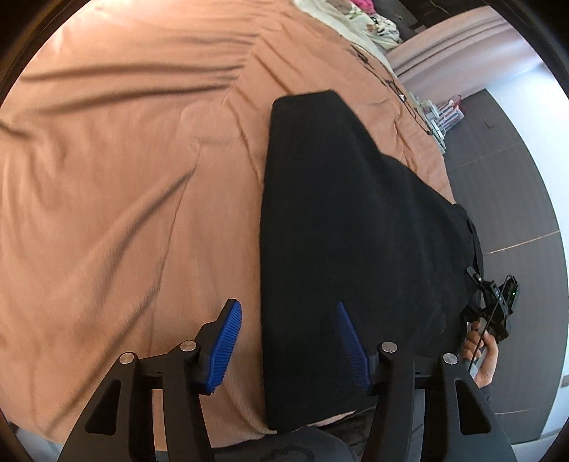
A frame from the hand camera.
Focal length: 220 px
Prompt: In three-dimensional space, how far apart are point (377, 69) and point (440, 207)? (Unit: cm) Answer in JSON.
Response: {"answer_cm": 61.2}

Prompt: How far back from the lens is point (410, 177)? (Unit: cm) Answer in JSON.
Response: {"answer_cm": 27.2}

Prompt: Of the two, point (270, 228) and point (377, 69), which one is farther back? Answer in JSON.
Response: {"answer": "point (377, 69)"}

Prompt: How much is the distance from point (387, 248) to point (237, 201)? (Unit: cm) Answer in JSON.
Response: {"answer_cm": 13.8}

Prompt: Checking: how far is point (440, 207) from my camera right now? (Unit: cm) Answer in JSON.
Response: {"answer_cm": 28.9}

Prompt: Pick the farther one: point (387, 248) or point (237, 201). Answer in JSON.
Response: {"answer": "point (387, 248)"}

